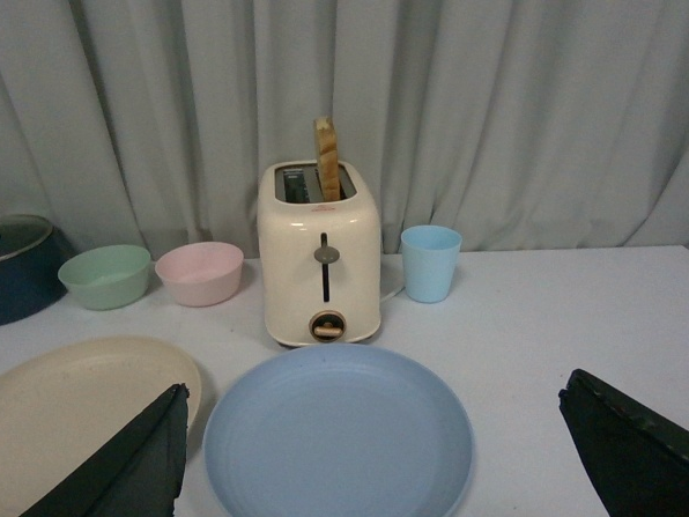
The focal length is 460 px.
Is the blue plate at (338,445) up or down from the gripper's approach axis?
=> Down.
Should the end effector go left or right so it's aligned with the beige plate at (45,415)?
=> Left.
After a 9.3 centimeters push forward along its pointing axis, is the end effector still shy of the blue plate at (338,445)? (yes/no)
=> Yes.
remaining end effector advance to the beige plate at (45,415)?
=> Around 240 millimeters.
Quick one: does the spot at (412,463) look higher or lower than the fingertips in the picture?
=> Lower.
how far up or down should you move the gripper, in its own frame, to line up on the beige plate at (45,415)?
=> 261 millimeters down.
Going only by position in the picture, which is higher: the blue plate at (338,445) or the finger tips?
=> The finger tips.
